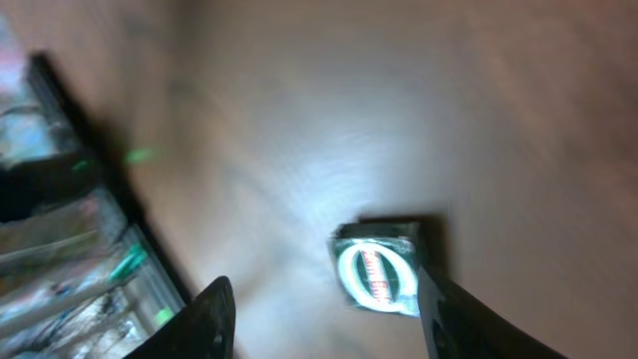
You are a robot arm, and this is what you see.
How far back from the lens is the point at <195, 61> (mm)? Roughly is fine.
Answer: That's 318 millimetres.
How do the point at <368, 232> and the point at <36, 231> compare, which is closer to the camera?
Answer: The point at <368, 232> is nearer.
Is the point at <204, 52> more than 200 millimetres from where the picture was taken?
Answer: yep
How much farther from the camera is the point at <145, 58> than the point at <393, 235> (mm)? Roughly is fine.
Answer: Approximately 131 millimetres.
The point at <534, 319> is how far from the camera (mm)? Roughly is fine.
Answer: 206 millimetres from the camera.
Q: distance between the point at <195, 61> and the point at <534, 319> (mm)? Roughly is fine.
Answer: Approximately 350 millimetres.
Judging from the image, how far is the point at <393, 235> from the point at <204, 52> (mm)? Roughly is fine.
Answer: Just about 242 millimetres.
